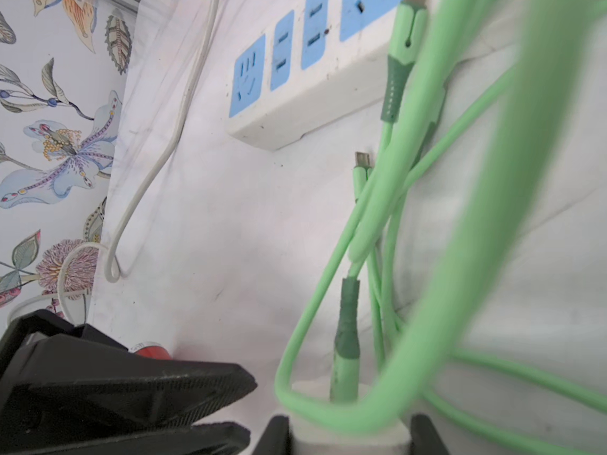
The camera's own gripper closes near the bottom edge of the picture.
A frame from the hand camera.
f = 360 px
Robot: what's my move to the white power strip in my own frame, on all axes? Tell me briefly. Should be 1.1cm to the left, 8.5cm up and 9.5cm forward.
